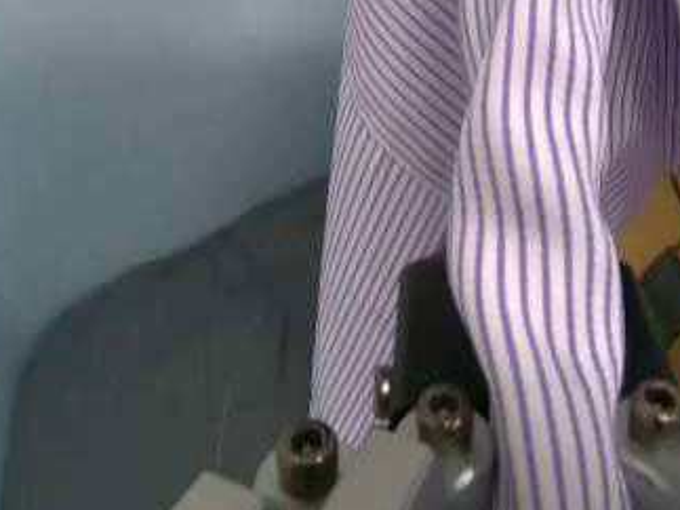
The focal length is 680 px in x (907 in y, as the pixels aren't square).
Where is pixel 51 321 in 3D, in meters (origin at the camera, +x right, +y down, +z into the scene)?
(-0.307, 0.054, 0.785)

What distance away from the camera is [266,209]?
2.402ft

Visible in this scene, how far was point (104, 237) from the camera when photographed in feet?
2.363

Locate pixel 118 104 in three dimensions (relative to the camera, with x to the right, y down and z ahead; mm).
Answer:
(-190, -99, 630)

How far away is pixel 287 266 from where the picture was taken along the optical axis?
68.6 cm

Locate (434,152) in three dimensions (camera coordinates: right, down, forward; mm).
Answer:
(21, -17, 151)

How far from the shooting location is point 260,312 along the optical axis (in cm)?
67.7

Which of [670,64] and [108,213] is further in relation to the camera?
[108,213]

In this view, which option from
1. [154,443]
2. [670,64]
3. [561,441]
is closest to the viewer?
[561,441]

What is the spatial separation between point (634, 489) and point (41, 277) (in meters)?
0.728

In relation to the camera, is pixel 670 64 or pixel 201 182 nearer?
pixel 670 64

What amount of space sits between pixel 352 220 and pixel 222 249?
0.568m

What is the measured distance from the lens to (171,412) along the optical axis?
0.682 meters

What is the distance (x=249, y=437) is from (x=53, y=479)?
0.213 m

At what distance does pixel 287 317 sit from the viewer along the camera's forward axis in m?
0.664

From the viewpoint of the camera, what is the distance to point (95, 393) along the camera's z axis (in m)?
0.733

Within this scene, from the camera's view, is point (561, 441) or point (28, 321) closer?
point (561, 441)

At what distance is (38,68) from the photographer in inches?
23.58

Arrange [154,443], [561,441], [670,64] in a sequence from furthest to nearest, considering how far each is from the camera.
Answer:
[154,443]
[670,64]
[561,441]

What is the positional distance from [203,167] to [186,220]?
5.9cm

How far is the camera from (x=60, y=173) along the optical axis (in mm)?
663

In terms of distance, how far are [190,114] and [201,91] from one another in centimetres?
2.5

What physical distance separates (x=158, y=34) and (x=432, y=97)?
0.499m
